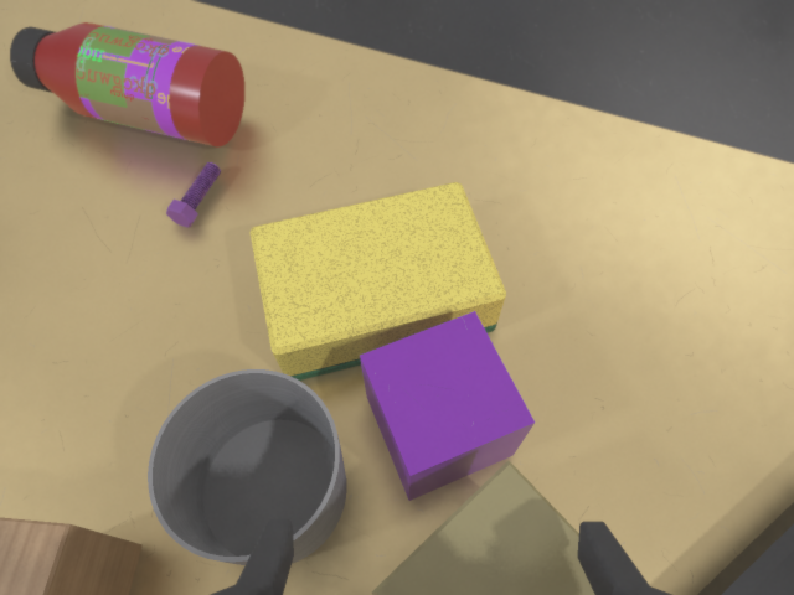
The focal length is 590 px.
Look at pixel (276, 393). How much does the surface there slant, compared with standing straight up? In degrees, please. 2
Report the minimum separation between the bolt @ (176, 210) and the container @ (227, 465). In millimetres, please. 102
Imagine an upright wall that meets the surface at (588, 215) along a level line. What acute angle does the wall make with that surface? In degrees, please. 90
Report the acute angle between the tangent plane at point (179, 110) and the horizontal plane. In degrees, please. 66
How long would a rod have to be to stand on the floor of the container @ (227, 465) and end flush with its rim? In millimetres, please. 45
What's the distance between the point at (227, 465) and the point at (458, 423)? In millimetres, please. 93
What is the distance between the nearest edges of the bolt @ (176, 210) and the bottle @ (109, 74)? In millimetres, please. 9
